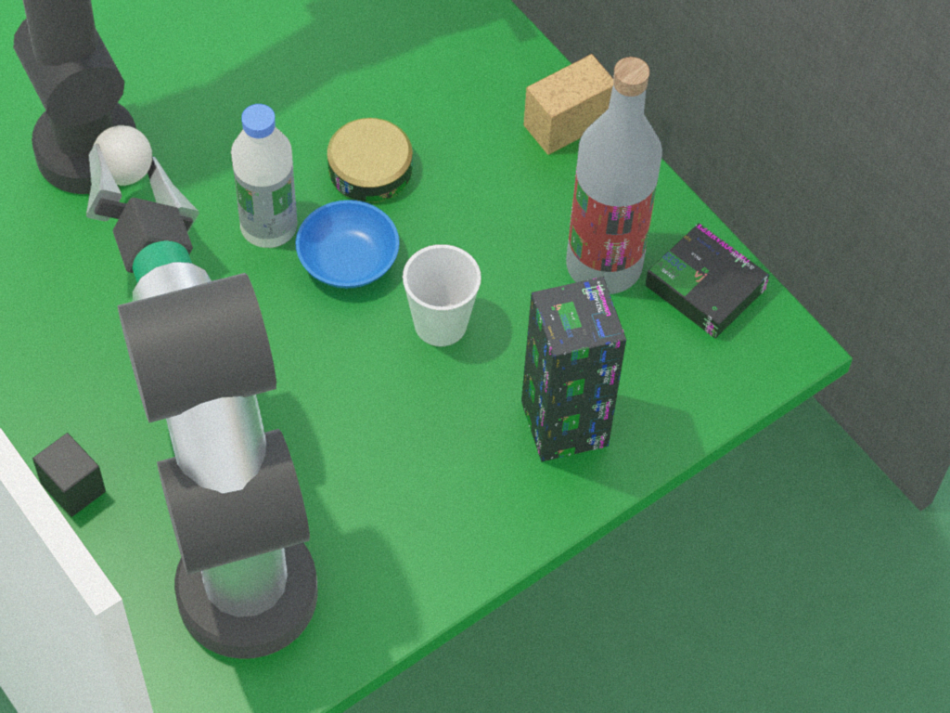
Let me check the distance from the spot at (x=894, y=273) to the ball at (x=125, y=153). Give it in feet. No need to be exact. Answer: The distance is about 3ft.
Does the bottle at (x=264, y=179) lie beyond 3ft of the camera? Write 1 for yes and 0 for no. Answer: 1
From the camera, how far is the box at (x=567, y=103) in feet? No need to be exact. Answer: The depth is 7ft.
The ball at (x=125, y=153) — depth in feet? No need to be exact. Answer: The ball at (x=125, y=153) sits about 7ft away.
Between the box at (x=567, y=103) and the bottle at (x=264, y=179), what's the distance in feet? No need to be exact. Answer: 1ft or so.
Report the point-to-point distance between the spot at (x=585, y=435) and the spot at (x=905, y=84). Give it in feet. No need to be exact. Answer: Best guess: 2ft.
